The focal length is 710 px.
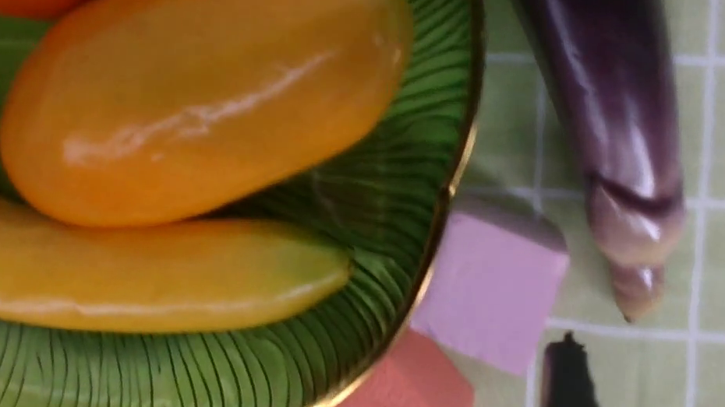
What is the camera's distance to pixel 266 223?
0.213 meters

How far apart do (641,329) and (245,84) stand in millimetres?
146

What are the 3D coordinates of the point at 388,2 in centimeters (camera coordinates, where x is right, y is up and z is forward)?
(0.7, 5.1, 18.0)

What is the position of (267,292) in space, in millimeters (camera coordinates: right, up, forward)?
(-27, -26, 205)

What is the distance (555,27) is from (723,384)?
0.417 ft

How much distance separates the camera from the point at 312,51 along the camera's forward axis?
17.4cm

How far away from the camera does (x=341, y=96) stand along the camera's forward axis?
17.9 centimetres

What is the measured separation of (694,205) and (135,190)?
0.543 ft

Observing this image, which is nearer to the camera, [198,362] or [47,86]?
[47,86]

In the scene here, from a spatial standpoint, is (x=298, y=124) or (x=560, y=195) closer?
(x=298, y=124)

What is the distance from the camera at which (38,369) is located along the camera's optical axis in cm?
24.6

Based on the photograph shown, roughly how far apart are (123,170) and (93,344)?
0.286ft

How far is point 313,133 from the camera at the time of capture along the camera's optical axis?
0.604ft

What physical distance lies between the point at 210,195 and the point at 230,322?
39 millimetres

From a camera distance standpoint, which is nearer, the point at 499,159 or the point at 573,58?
the point at 573,58

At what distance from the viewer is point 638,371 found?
0.225 metres

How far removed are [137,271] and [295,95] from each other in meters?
0.071

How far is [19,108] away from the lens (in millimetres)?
191

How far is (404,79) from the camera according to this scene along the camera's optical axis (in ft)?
0.712

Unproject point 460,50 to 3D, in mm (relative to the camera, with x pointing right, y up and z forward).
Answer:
(27, 43, 196)

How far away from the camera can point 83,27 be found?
0.614 feet
